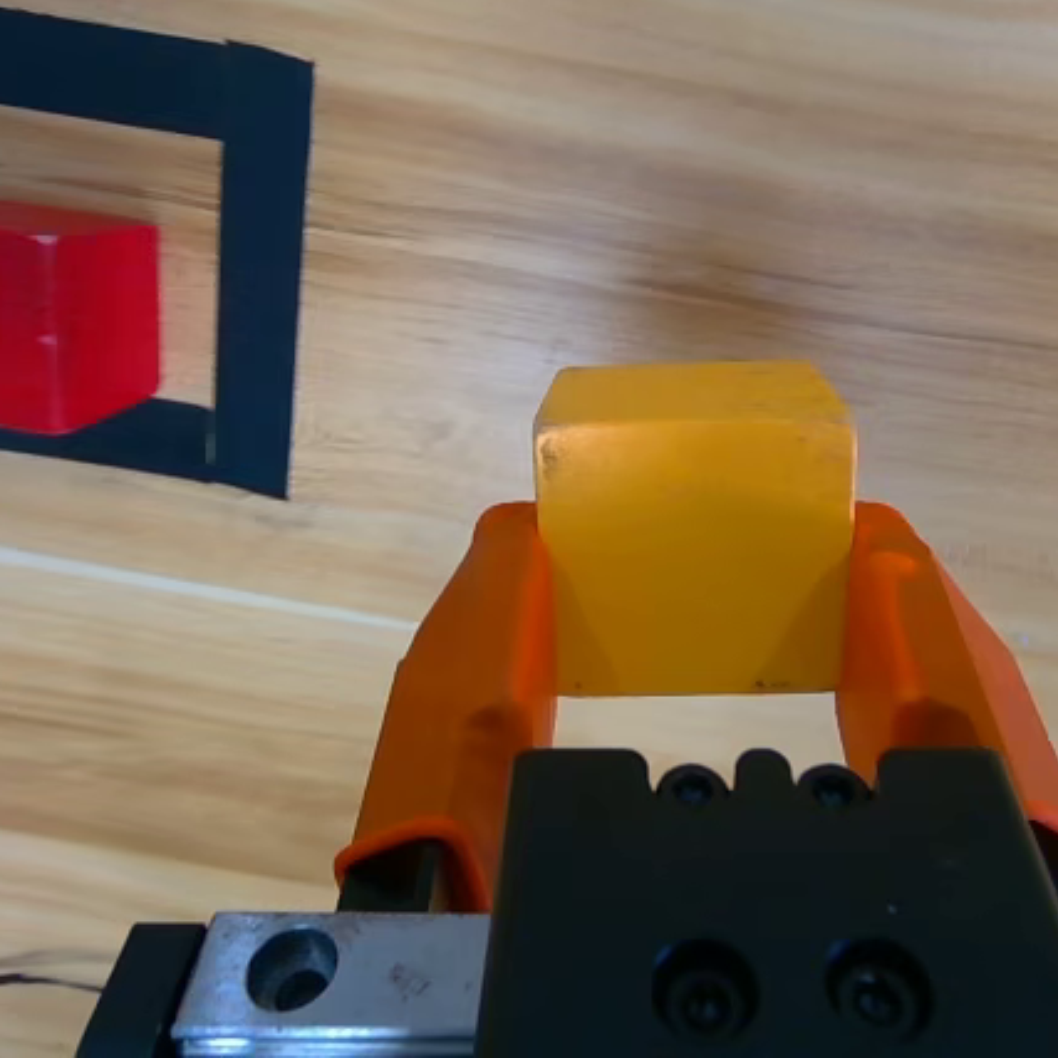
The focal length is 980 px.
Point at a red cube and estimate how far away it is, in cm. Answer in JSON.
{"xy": [11, 313], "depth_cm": 18.7}
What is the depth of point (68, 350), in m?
0.193
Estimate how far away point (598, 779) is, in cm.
8.0
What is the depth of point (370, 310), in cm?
22.4
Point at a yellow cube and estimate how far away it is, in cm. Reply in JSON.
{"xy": [692, 481], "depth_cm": 12.4}
